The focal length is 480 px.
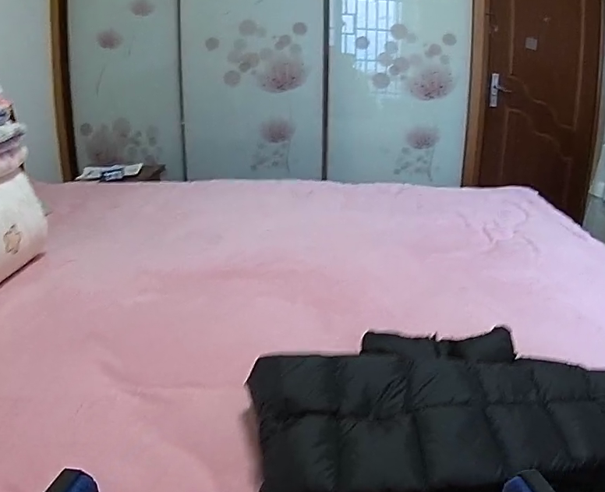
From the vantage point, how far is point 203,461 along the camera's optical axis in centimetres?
47.9

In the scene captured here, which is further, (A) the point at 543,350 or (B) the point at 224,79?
(B) the point at 224,79

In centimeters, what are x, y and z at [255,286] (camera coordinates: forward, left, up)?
(89.8, 8.8, -7.5)

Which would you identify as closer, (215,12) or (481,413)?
(481,413)

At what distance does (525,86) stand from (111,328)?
288.8 cm

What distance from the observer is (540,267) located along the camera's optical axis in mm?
994

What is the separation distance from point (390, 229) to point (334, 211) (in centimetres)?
20.2

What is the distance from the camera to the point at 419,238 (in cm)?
116.6

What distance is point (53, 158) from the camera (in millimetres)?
2282

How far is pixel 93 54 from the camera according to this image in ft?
7.314

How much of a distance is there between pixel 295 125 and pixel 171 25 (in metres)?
0.813

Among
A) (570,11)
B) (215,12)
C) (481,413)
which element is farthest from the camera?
(570,11)

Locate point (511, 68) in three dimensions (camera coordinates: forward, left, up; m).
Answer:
(2.703, -1.299, 1.175)

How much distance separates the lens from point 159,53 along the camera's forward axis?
7.282ft

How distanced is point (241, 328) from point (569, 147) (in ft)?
9.602

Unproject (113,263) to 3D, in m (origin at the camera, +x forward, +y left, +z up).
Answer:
(1.017, 0.420, -0.029)

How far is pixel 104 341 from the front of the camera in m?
0.711

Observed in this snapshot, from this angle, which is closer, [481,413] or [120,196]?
[481,413]

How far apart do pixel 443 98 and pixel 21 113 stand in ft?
6.592

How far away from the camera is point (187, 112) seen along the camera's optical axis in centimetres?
232.4

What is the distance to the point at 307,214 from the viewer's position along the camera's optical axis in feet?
4.400

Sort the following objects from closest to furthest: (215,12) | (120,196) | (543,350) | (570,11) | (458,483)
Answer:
(458,483) < (543,350) < (120,196) < (215,12) < (570,11)

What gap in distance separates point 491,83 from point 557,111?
0.491m
